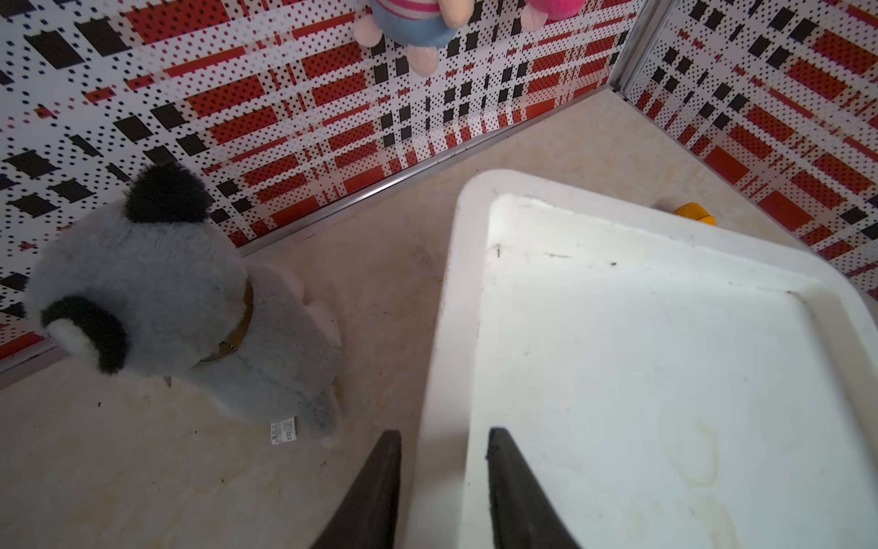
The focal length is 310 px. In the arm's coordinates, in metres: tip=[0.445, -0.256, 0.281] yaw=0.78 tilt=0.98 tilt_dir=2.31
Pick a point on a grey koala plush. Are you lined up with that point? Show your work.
Grey koala plush: at (147, 296)
Where the gripper would land, going straight down: (443, 445)
Error right in the image ≈ -0.176 m
Error up in the image ≈ 0.075 m
Image right, in the arm's axes = (cos(yaw), sin(yaw)) = (cos(0.78), sin(0.78)) = (0.711, 0.703)
Image up, in the arm's axes = (-sin(yaw), cos(yaw)) = (-0.703, 0.711)
Move = error right × image right + error up × image up = -0.176 × (0.711, 0.703) + 0.075 × (-0.703, 0.711) = (-0.178, -0.070) m
Target = tip + move = (0.445, -0.256) + (-0.178, -0.070) = (0.267, -0.326) m
Length of the move = √((-0.178)² + (-0.070)²) = 0.191 m
Lined up (within 0.02 m)? 0.191 ≥ 0.02, so no
